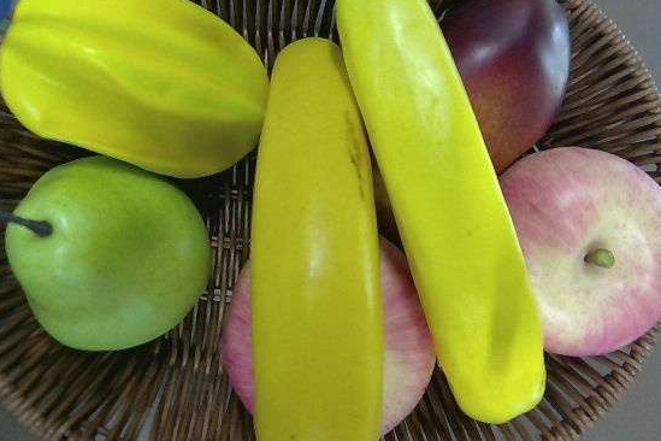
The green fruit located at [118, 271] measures 6.5cm across.
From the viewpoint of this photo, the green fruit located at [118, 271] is 18.4cm away.
